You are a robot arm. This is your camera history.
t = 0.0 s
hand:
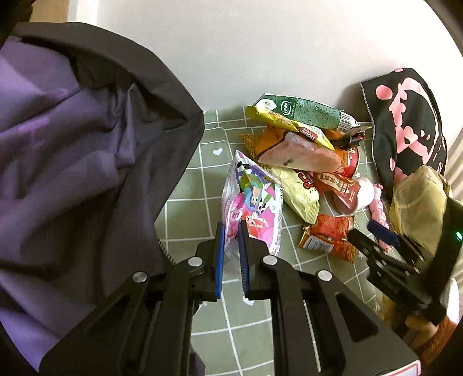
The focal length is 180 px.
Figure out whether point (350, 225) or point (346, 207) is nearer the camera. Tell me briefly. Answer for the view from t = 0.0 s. Should be point (350, 225).
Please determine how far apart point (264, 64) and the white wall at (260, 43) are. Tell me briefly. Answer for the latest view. Just about 39 millimeters.
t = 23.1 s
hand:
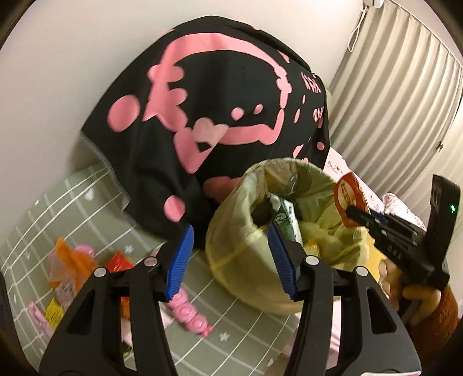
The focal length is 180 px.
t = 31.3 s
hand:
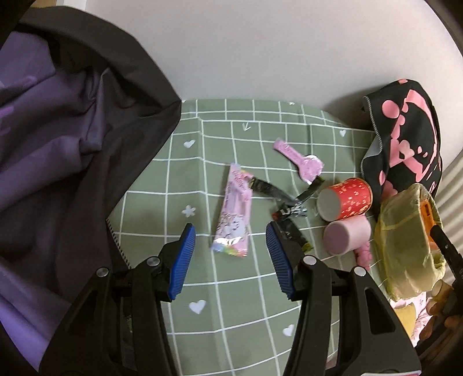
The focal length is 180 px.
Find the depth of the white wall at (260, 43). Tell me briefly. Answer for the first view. 207 millimeters or so.
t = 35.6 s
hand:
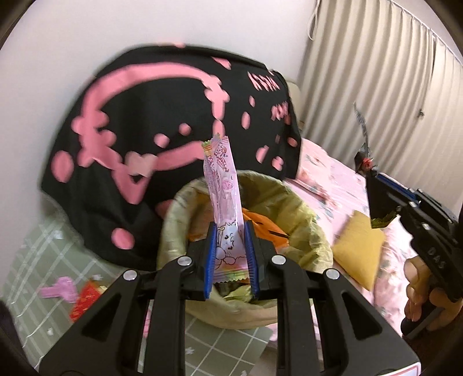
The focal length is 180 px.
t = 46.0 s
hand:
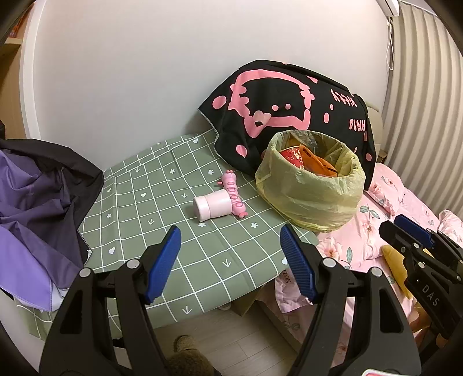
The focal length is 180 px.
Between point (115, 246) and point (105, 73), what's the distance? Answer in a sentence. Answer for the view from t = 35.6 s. I get 270 millimeters.
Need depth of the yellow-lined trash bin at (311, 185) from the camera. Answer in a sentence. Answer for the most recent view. It's about 300 millimeters away.
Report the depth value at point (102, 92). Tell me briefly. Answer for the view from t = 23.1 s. Around 172 millimeters.
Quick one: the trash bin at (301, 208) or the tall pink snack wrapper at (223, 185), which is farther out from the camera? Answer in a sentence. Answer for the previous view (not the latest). The trash bin sits farther back.
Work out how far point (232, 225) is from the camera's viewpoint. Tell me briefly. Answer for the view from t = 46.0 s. 353 millimeters.
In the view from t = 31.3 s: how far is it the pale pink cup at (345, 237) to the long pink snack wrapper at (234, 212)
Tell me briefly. Straight line: 152 millimeters.
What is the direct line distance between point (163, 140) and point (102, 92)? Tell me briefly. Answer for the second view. Around 121 millimeters.
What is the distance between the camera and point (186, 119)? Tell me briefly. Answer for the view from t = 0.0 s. Around 262 millimeters.
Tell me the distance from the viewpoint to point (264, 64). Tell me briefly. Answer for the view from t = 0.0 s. Maybe 239 millimeters.
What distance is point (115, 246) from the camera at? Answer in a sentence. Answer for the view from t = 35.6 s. It's roughly 220 millimeters from the lens.
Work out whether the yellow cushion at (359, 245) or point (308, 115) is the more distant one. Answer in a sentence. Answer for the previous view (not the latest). The more distant is point (308, 115).
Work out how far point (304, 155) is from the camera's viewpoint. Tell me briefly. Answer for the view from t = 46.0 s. Depth: 408 millimeters.
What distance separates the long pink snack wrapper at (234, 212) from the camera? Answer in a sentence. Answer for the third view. It's about 197 millimeters away.
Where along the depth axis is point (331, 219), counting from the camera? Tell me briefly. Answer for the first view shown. 194 millimeters from the camera.
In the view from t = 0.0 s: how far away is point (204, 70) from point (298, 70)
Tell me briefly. Looks like 162 millimeters.
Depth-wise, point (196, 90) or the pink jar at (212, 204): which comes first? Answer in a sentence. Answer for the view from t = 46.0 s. The closer one is the pink jar at (212, 204).
